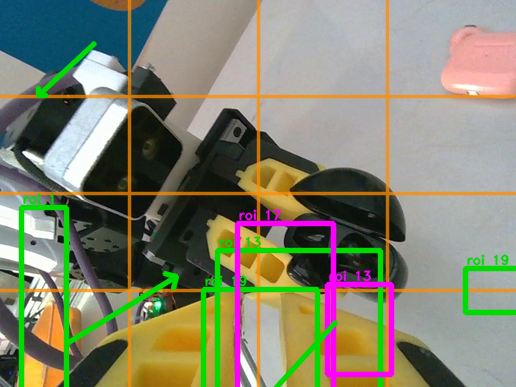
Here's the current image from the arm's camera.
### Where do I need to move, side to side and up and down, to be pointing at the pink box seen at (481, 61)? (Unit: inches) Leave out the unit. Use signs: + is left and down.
-6.0, -2.2

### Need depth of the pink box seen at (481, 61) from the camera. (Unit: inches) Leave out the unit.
8.5

